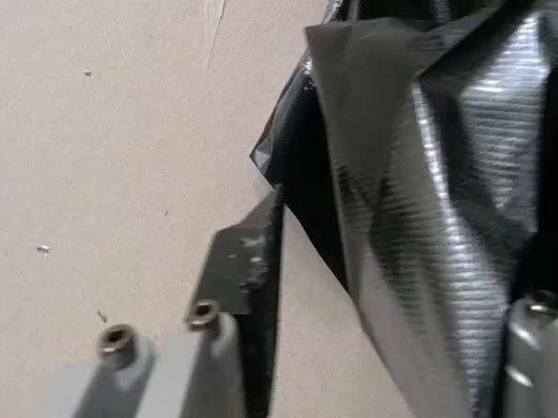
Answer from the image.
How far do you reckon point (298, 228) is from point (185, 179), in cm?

6.7

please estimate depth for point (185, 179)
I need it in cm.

25.9

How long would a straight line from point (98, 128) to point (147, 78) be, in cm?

3.4

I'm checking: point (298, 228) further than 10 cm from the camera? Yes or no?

yes

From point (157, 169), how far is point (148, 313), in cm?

6.0

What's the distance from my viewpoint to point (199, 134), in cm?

25.8

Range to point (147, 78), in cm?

25.6

